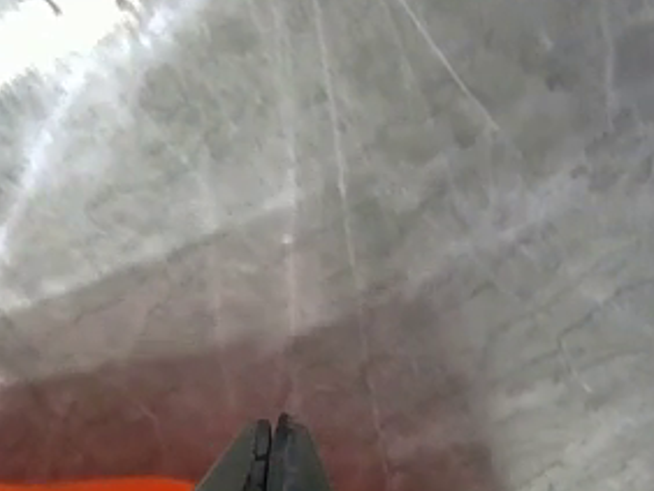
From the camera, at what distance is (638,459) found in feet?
0.695

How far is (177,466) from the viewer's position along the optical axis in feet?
0.707

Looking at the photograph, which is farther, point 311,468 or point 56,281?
point 56,281

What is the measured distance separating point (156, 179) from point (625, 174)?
3.77 inches

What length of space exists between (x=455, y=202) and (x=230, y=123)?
4.9 centimetres

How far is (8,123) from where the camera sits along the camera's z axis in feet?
0.614

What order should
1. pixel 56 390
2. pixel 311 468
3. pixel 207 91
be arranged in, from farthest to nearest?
pixel 56 390 → pixel 207 91 → pixel 311 468

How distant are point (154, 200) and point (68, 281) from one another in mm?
28

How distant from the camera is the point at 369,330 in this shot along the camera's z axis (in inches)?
7.93

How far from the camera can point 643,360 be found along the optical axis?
202 mm

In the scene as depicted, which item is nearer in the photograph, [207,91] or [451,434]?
[207,91]

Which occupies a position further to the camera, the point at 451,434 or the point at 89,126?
the point at 451,434

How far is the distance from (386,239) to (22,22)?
84 millimetres

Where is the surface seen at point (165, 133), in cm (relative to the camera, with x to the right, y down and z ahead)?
(-3.3, -2.2, 18.7)

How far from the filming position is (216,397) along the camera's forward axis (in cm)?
20.9

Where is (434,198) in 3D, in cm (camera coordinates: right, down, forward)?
(2.2, -0.9, 19.0)

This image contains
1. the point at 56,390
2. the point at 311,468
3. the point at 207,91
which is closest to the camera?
the point at 311,468

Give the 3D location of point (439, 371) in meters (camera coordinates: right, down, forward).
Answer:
(0.025, 0.029, 0.205)

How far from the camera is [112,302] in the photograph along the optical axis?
20.0cm

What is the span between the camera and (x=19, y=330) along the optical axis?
0.203 meters

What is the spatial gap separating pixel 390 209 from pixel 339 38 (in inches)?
1.42

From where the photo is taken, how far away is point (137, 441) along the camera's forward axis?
21.3 cm

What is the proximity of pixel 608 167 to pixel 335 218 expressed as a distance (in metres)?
0.056
